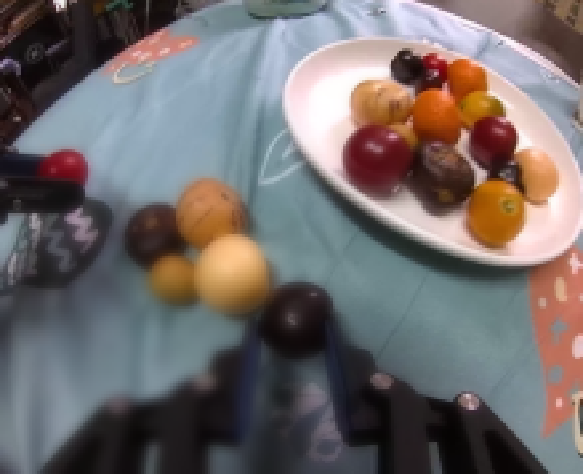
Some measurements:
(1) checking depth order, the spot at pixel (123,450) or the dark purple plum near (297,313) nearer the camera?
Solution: the spot at pixel (123,450)
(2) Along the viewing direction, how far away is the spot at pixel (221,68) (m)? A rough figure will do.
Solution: around 0.28 meters
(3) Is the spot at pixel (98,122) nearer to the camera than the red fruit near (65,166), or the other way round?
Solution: the red fruit near (65,166)
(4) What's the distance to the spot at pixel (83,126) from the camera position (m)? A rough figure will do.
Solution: around 0.25 meters
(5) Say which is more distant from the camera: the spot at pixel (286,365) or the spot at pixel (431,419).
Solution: the spot at pixel (286,365)
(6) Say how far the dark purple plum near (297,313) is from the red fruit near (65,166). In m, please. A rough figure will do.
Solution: around 0.14 meters
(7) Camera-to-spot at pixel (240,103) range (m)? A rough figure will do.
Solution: around 0.24 meters
